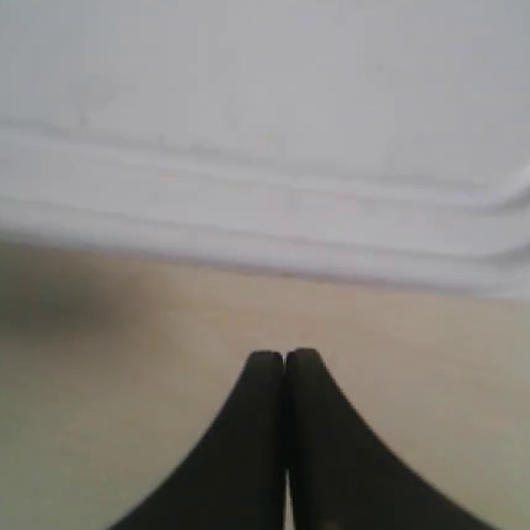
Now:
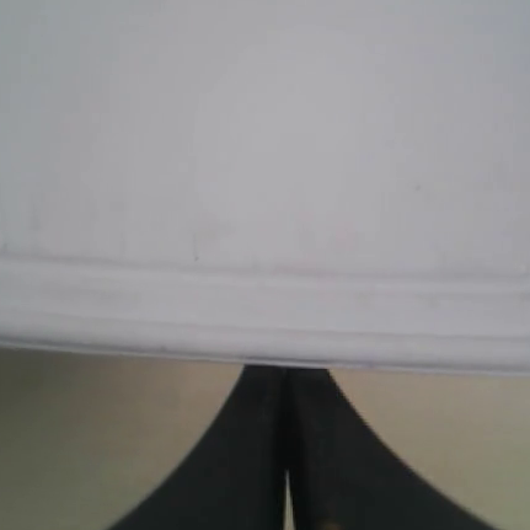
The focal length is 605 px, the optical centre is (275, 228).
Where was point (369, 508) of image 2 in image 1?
on the gripper
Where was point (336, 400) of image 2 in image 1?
on the gripper
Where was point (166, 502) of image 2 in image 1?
on the gripper
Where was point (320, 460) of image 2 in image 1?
on the gripper
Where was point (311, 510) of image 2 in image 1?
on the gripper
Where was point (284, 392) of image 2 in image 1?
on the gripper
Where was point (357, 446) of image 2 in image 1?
on the gripper
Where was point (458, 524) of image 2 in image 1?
on the gripper
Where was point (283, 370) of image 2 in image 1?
on the gripper
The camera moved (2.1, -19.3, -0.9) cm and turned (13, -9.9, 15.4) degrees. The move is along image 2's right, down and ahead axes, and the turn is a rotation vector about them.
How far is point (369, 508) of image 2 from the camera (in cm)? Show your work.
Match in image 1: it moves with the camera, so can't triangulate
Estimated depth ~ 6.6 cm
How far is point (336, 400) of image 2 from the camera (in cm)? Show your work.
Match in image 1: it moves with the camera, so can't triangulate
Estimated depth ~ 9.4 cm
